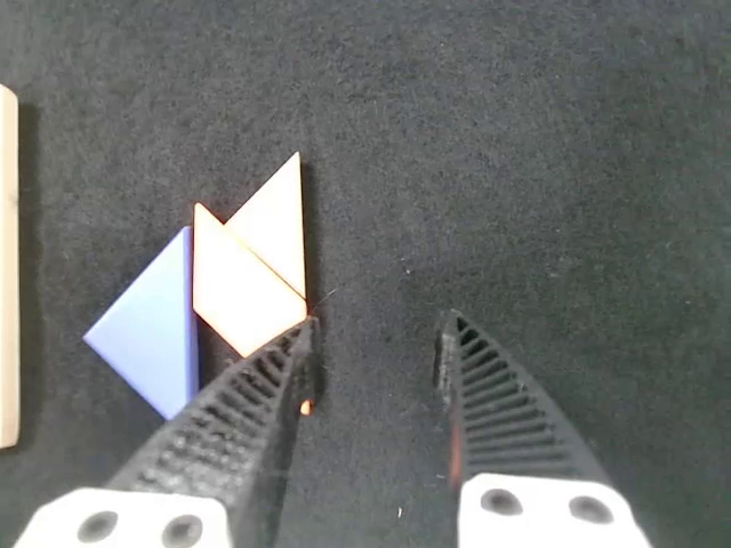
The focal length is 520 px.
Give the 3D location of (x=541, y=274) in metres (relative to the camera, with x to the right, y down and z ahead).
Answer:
(0.060, 0.003, 0.170)

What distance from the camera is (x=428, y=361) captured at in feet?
0.55

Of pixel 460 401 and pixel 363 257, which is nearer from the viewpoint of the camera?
pixel 460 401

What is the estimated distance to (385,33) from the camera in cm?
18.8

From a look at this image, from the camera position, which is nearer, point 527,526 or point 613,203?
point 527,526

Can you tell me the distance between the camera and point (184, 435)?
0.09 meters

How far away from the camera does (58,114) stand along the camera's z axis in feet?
0.61

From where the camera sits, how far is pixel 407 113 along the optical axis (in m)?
0.18

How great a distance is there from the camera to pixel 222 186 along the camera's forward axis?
178 millimetres

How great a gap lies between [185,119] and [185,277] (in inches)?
2.33

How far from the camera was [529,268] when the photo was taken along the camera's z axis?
6.72 inches

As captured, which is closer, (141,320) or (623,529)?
(623,529)

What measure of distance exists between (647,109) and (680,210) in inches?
1.46

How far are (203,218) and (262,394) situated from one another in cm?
7.9

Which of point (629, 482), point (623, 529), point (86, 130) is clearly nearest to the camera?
point (623, 529)

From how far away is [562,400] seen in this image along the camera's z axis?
0.535ft

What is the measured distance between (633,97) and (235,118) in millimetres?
139

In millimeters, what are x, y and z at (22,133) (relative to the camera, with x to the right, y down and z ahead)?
(-119, -47, 184)

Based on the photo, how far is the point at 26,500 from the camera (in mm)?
161

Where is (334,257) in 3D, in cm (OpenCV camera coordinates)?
(-0.8, -0.3, 17.3)

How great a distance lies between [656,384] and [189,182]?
166mm

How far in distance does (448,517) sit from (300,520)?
0.04m

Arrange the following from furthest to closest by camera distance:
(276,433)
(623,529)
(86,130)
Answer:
(86,130) → (276,433) → (623,529)
